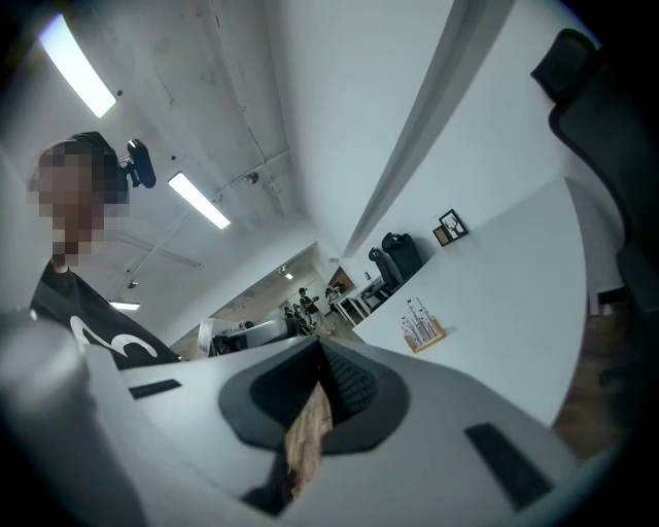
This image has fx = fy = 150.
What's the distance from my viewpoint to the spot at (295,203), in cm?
324.7 cm
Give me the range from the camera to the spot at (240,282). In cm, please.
299.1 cm
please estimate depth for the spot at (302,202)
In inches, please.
117.4 in
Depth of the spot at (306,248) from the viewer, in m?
3.285 m
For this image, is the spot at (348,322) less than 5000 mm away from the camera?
yes
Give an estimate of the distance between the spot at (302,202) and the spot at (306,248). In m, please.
0.961 m
